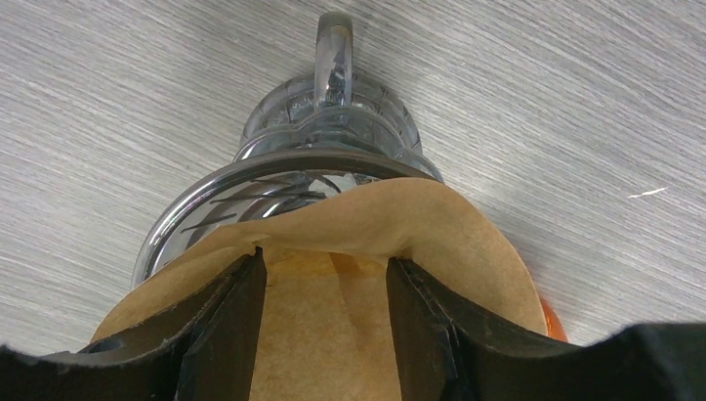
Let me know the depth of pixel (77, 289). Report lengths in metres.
0.306 metres
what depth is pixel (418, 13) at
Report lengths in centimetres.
24.4 centimetres
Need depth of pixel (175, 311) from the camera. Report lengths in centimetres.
9.0 centimetres
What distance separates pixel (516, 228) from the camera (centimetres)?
29.9 centimetres
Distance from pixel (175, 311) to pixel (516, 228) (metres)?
0.259 metres
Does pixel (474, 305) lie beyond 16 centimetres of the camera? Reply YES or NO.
NO
